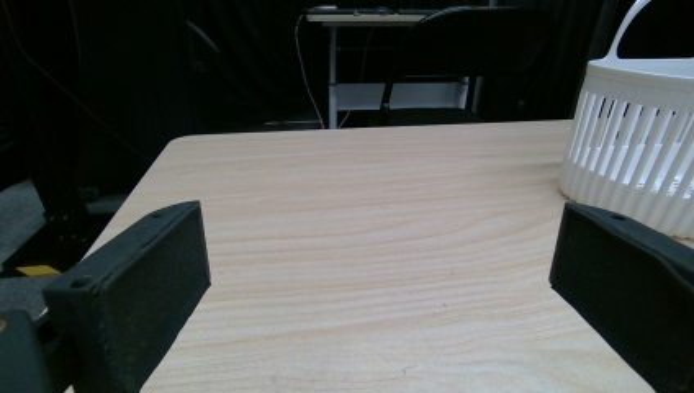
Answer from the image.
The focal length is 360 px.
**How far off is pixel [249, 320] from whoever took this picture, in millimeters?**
173 mm

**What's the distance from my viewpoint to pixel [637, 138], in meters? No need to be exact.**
0.24 m

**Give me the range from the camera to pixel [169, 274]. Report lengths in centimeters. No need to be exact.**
7 cm

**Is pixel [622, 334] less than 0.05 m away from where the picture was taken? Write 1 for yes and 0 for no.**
0

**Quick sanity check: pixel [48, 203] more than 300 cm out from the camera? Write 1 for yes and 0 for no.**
0

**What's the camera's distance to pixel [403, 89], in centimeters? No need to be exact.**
197 cm

